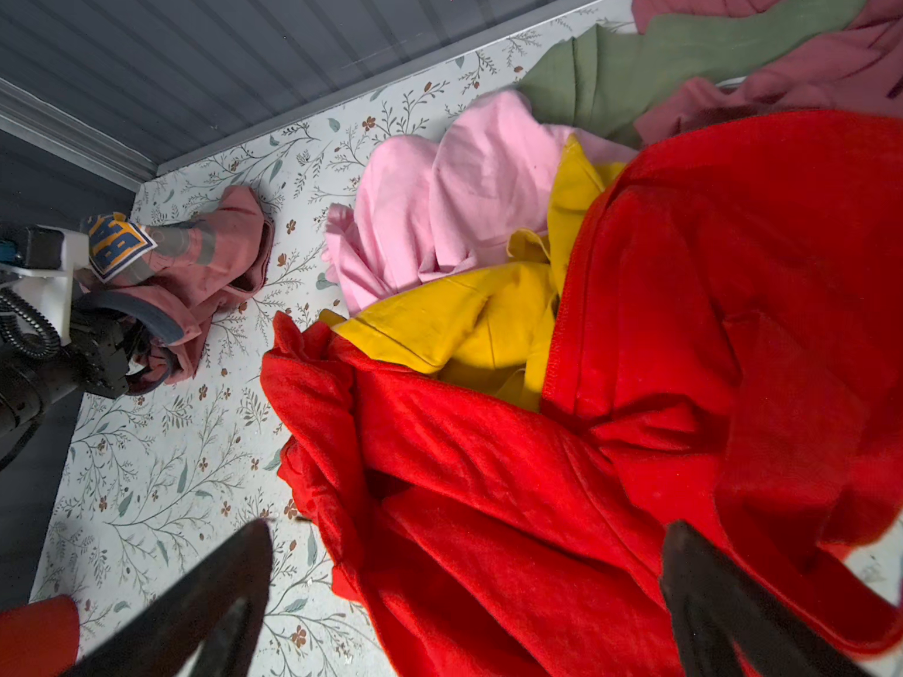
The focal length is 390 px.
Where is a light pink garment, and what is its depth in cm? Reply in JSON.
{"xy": [443, 198], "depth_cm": 27.7}
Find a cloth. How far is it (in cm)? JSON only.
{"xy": [892, 66], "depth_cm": 20.6}
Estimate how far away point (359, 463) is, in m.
0.247
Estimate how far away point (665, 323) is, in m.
0.186
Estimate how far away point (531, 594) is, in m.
0.189
